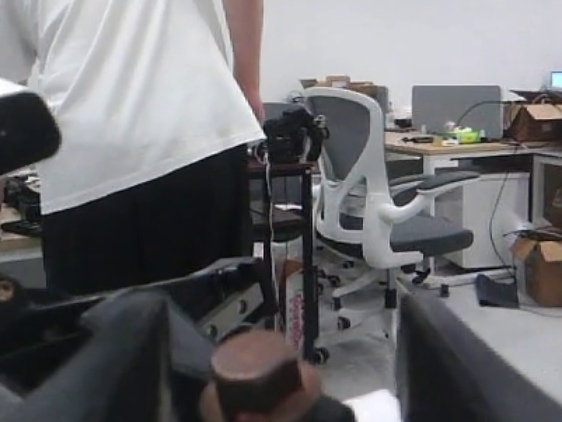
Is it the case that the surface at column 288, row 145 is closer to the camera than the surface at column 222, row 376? No.
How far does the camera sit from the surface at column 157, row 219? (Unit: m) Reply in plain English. I'd say 1.35 m.
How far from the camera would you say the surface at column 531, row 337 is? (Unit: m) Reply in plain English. Depth: 3.05 m.
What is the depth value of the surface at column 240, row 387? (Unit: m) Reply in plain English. Somewhere near 0.13 m.
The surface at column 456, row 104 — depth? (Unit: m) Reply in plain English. It's 4.23 m away.
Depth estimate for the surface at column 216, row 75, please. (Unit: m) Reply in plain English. I'd estimate 1.36 m.
